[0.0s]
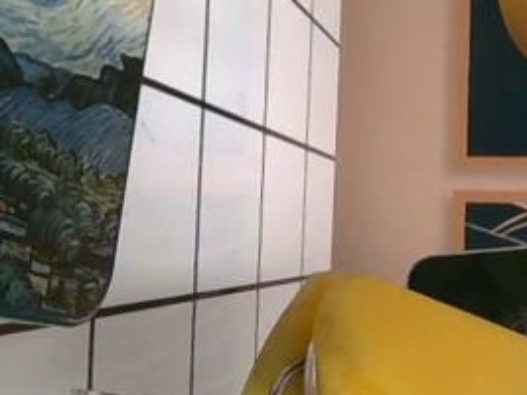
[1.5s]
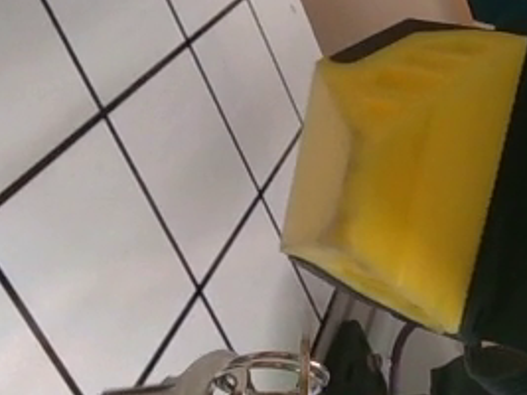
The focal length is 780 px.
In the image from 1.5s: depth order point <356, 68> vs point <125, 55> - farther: point <125, 55>
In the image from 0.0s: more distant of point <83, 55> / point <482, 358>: point <83, 55>
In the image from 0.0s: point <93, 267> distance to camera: 7 inches
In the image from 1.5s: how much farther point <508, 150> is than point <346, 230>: 2 inches
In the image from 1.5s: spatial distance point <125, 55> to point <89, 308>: 5 inches
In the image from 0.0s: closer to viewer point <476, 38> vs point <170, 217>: point <170, 217>
